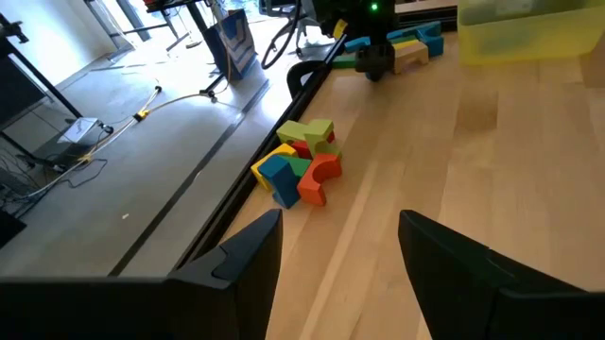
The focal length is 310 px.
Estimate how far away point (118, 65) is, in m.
4.165
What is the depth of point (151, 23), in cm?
383.0
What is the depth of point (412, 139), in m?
0.408
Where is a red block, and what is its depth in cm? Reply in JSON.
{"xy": [324, 170], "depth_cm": 39.0}
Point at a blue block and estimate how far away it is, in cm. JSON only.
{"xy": [276, 170], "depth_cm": 35.4}
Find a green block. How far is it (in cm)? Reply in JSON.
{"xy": [299, 163], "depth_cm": 39.6}
